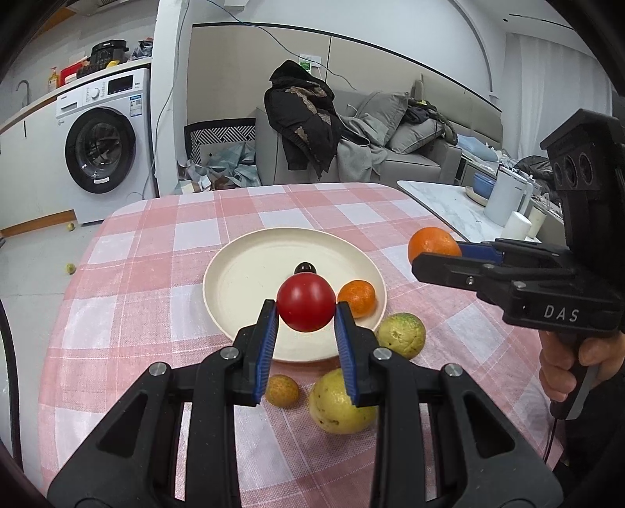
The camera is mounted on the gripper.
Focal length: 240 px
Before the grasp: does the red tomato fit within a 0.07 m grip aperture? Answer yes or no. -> Yes
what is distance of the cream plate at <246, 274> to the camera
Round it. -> 0.28 m
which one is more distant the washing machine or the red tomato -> The washing machine
